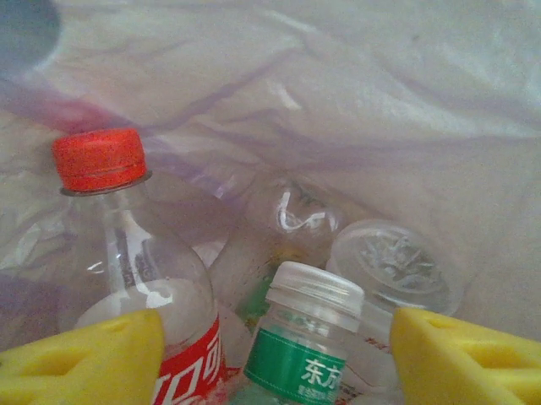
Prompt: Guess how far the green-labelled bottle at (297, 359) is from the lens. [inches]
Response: 4.8 in

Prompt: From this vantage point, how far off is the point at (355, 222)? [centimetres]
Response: 19.1 cm

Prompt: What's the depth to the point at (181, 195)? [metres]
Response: 0.180 m

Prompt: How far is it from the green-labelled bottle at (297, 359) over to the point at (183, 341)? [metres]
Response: 0.044 m

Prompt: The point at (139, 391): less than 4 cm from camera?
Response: No

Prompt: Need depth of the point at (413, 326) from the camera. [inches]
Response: 3.1 in

